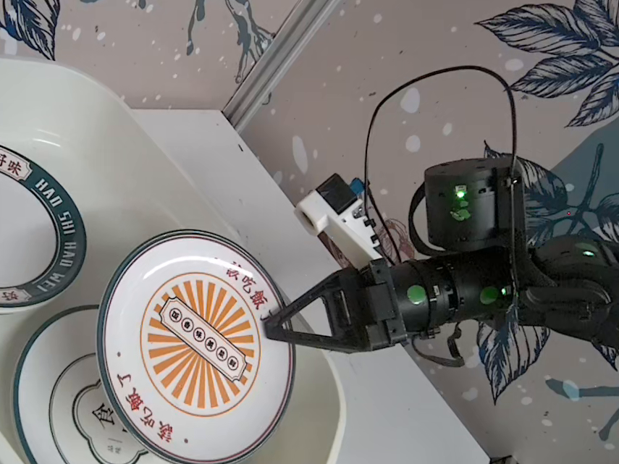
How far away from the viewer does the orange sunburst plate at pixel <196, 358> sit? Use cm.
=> 39.8 cm
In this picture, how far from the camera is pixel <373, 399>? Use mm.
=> 691 mm
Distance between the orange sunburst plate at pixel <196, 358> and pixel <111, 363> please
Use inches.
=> 3.1 in
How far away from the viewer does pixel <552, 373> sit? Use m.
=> 0.821 m
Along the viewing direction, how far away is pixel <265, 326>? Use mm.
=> 437 mm
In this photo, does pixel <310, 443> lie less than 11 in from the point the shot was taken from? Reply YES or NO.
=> NO
